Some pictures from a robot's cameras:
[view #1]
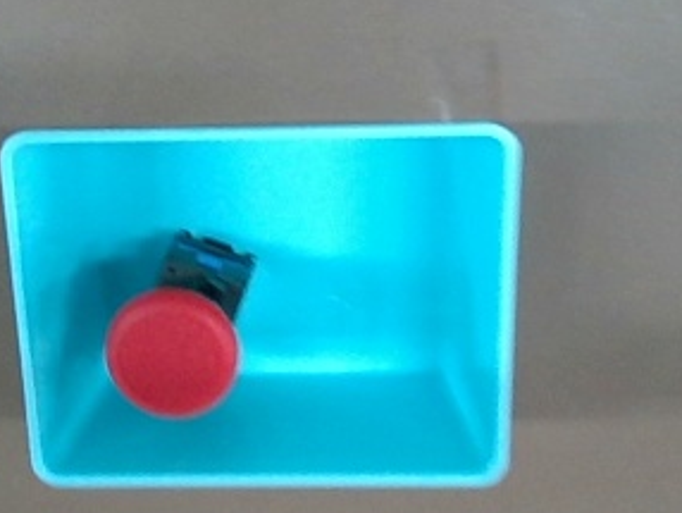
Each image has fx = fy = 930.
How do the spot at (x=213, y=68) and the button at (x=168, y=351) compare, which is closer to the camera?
button at (x=168, y=351)

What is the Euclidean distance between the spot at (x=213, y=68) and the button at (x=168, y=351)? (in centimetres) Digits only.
11.0

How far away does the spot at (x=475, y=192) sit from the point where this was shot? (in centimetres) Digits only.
29.2

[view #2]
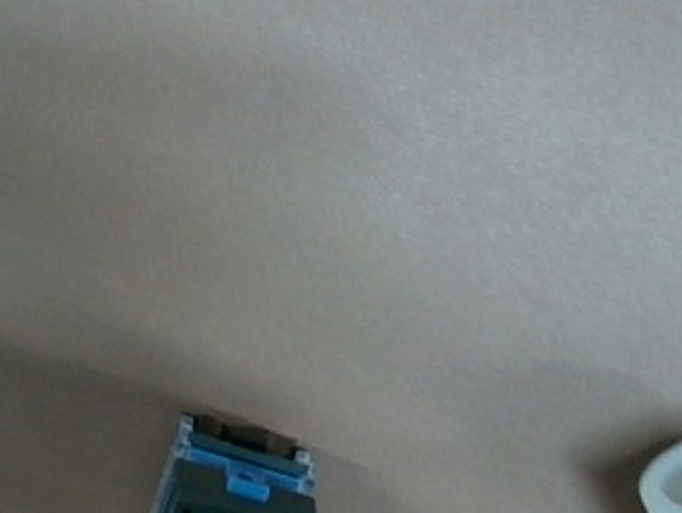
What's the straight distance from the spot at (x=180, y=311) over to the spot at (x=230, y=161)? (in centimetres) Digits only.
3.5

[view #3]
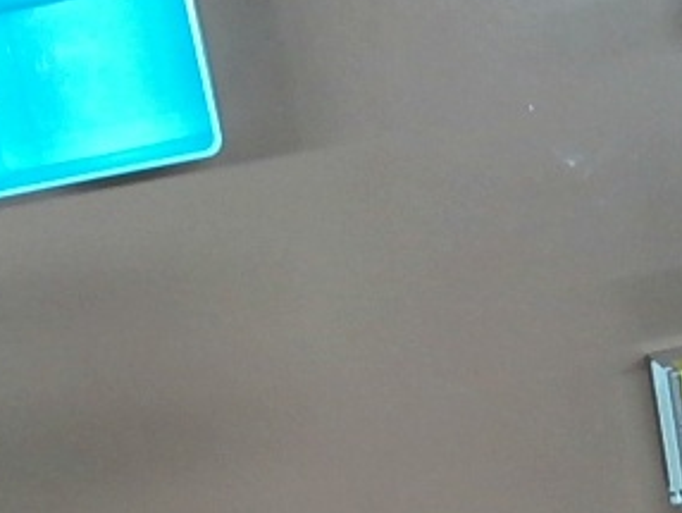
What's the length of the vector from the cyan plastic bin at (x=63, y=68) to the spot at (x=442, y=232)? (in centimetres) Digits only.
23.5

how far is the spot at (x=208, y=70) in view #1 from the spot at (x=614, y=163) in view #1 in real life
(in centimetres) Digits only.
14.4

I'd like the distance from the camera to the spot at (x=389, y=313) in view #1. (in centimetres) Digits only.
33.9

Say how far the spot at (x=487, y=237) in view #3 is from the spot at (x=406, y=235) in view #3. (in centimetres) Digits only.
4.7

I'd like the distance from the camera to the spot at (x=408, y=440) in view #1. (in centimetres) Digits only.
30.0

